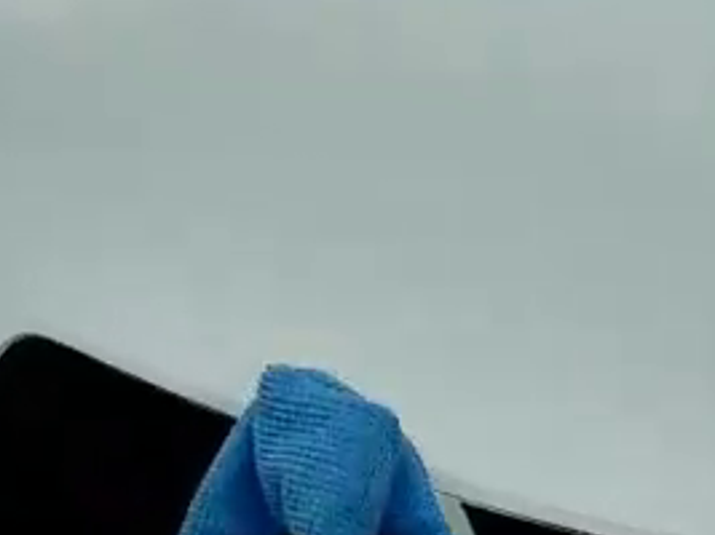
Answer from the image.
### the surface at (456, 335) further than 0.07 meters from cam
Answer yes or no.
yes

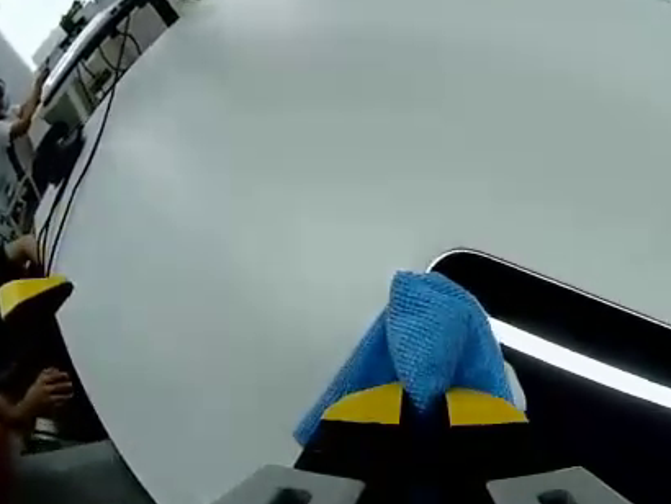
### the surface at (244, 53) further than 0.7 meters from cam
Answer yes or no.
no

